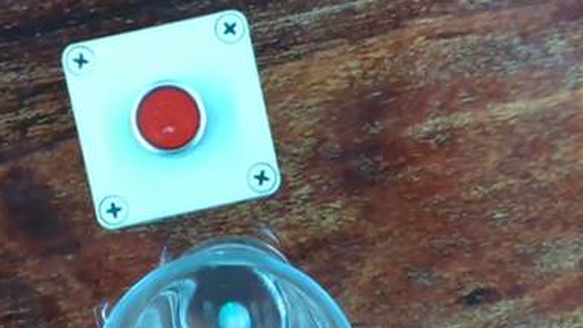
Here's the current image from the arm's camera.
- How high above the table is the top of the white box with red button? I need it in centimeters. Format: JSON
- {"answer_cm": 9.6}
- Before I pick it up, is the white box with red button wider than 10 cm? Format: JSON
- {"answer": false}
